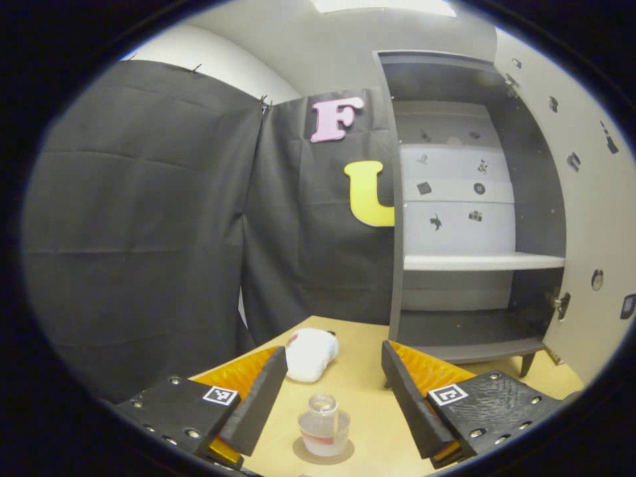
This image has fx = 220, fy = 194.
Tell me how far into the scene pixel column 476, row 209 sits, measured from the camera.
About 53.4 cm
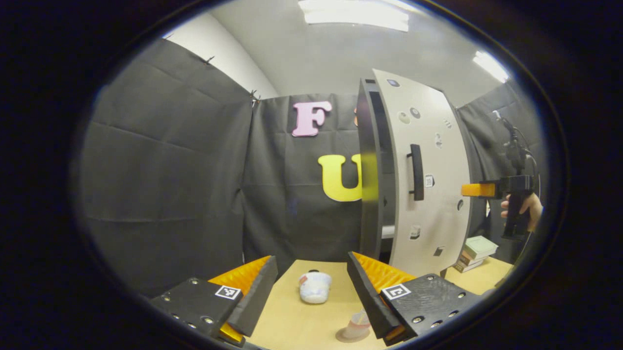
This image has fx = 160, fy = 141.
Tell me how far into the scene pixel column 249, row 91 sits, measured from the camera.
About 127.4 cm
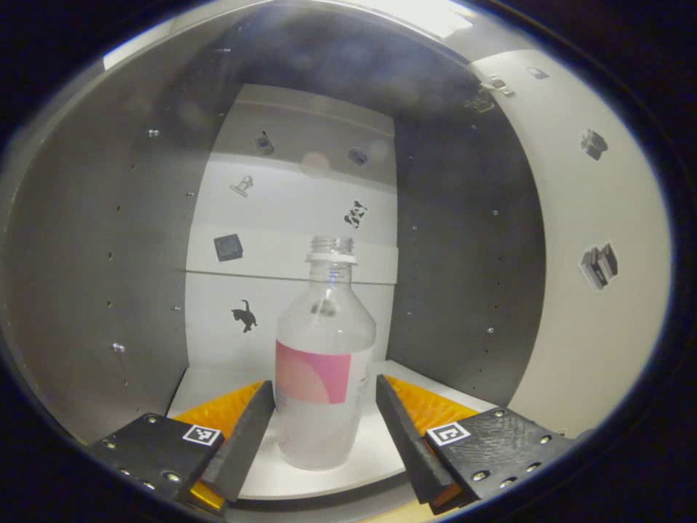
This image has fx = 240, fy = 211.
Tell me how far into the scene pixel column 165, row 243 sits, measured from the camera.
About 19.6 cm
